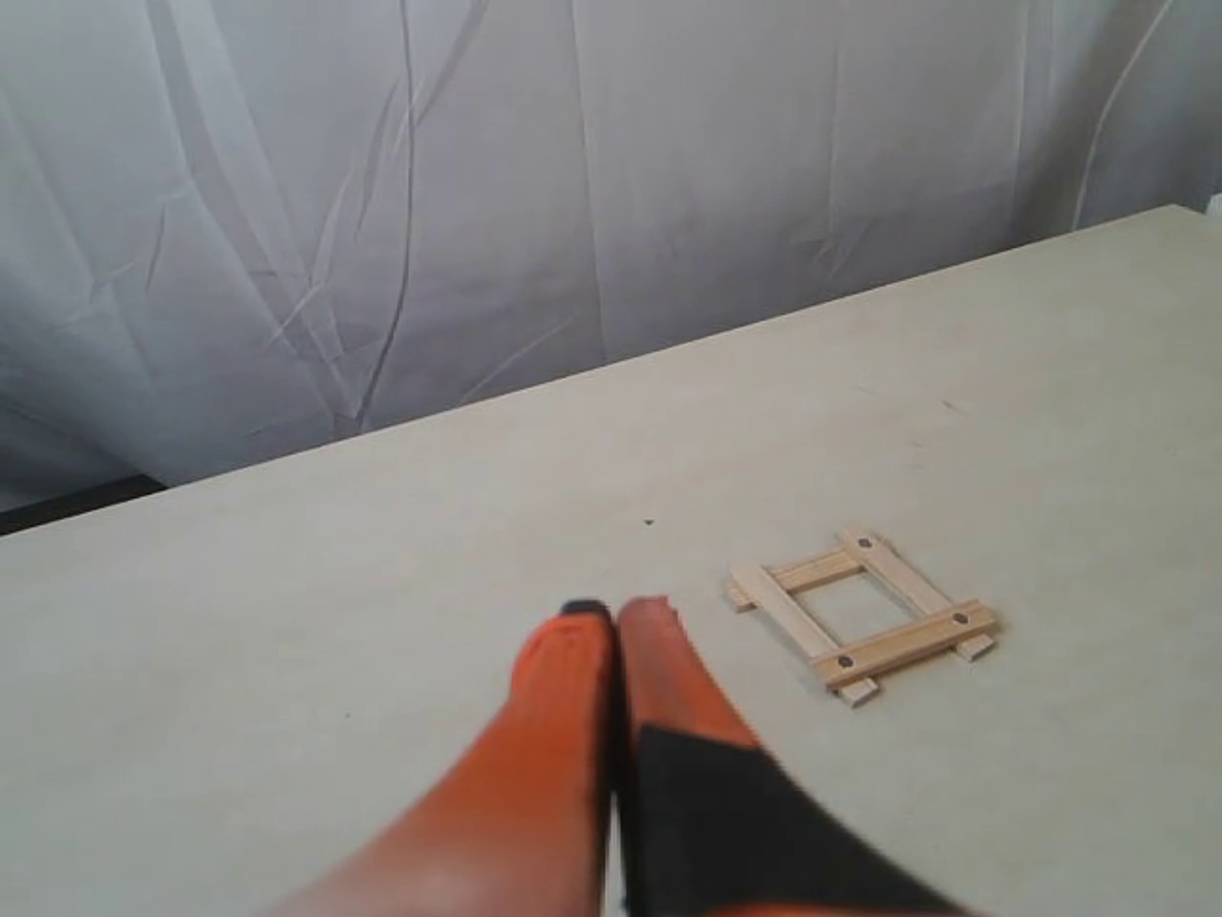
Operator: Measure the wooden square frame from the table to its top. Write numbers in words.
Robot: Sixteen millimetres
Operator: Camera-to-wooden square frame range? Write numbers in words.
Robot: Five hundred thirty-one millimetres
